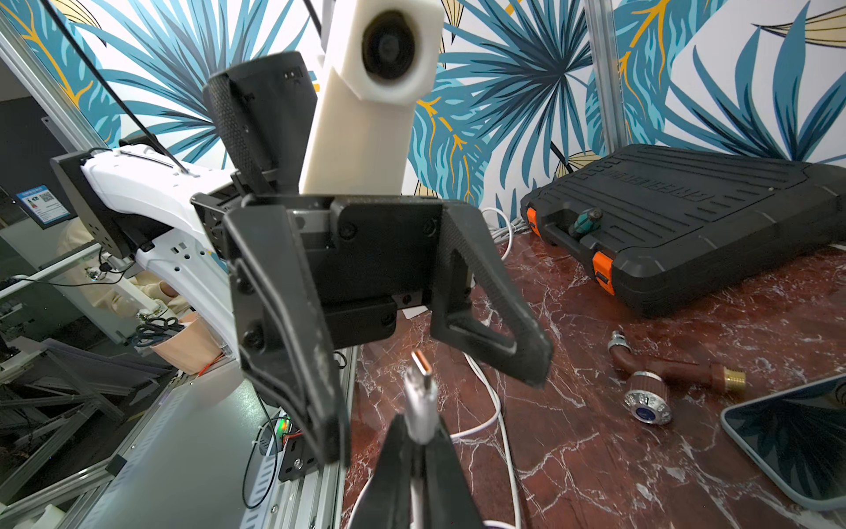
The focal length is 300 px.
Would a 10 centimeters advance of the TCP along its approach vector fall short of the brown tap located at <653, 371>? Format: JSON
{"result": true}
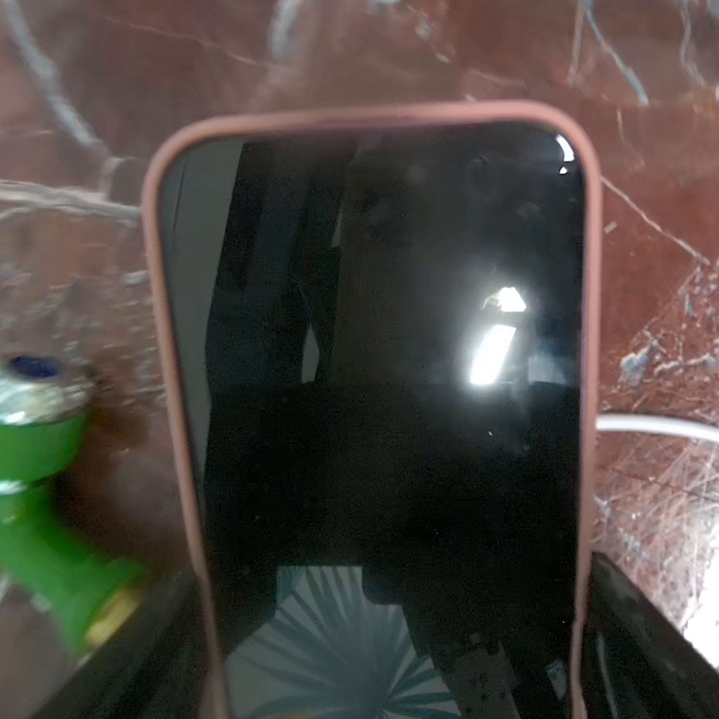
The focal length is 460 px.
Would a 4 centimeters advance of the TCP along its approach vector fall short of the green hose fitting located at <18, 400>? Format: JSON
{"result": true}
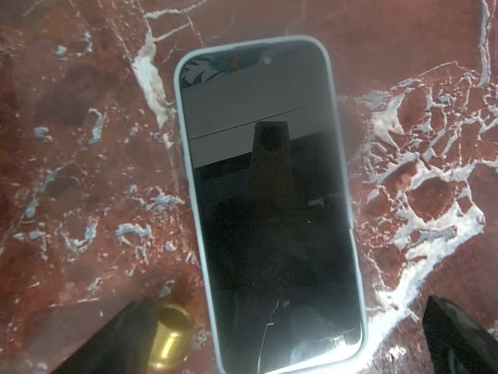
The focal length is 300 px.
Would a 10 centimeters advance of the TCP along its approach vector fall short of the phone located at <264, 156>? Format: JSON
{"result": false}
